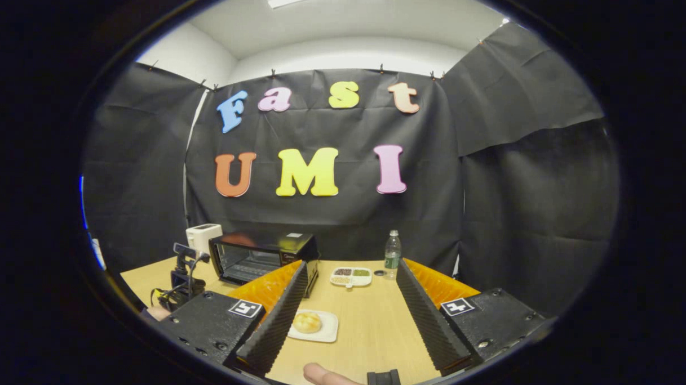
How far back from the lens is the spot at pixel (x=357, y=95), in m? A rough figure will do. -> 1.02 m
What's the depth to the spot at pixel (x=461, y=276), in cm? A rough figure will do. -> 80 cm
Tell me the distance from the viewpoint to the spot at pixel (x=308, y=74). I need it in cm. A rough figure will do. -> 105 cm
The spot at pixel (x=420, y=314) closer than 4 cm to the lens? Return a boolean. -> False
